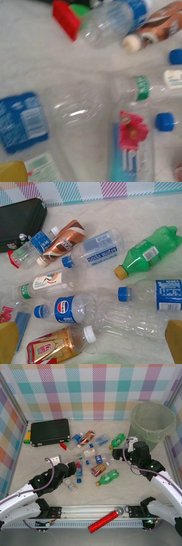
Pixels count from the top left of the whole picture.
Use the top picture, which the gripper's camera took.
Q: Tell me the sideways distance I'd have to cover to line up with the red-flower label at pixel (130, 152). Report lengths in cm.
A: 1.4 right
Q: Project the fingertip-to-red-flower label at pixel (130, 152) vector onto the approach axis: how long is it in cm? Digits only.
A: 10.4
